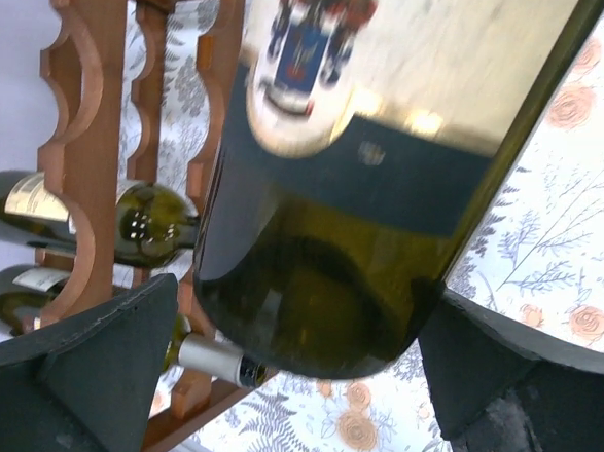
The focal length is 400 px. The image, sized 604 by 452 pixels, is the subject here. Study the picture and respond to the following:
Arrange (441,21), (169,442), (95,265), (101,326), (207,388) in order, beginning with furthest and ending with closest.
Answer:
(207,388), (169,442), (95,265), (101,326), (441,21)

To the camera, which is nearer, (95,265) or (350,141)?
(350,141)

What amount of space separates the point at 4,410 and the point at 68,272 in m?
0.38

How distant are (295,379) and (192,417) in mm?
148

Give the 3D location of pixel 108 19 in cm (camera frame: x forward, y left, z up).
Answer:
(22.4, 10.8, 11.6)

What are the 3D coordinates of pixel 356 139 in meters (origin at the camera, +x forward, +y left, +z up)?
(0.071, -0.010, 0.015)

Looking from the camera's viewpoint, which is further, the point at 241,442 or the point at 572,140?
the point at 241,442

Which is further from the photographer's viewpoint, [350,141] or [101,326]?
[101,326]

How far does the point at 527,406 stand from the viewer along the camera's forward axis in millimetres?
75

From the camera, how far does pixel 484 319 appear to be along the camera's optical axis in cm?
10.1

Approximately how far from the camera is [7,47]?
1.562 feet

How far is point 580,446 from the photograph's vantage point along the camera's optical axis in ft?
0.21

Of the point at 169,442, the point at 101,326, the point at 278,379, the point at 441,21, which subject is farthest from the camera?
the point at 278,379

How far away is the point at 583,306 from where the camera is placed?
32.6 cm

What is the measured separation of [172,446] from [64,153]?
9.44 inches

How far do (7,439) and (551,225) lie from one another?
0.38 m

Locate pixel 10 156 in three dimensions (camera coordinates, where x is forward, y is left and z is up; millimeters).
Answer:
(501, 369, 88)

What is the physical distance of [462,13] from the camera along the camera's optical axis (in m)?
0.06

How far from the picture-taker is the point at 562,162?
1.081 ft

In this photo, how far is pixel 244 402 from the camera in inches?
19.34

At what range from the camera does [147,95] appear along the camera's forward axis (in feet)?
1.65

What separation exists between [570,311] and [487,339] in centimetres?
30.4

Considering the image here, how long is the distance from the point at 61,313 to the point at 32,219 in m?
0.16
